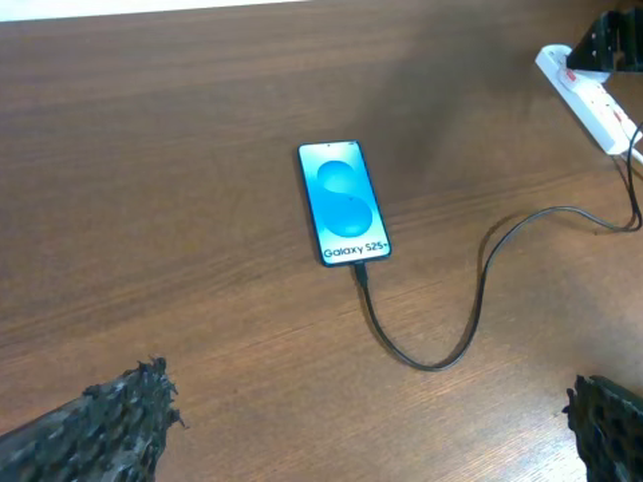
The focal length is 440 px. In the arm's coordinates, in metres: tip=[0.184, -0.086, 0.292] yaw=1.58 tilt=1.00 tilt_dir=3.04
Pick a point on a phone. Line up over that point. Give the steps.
Phone: at (352, 238)
Going straight down, the gripper lands at: (305, 471)
Error right in the image ≈ 0.029 m
Error up in the image ≈ 0.220 m
Image right, in the arm's axes = (cos(yaw), sin(yaw)) = (cos(1.58), sin(1.58)) = (-0.009, 1.000)
Image up, in the arm's axes = (-sin(yaw), cos(yaw)) = (-1.000, -0.009)
Move = error right × image right + error up × image up = 0.029 × (-0.009, 1.000) + 0.220 × (-1.000, -0.009) = (-0.220, 0.027) m
New position = tip + move = (0.184, -0.086) + (-0.220, 0.027) = (-0.036, -0.059) m
Length of the move = √((-0.220)² + 0.027²) = 0.222 m
Lined up before the move (within 0.02 m)? 0.222 ≥ 0.02, so no
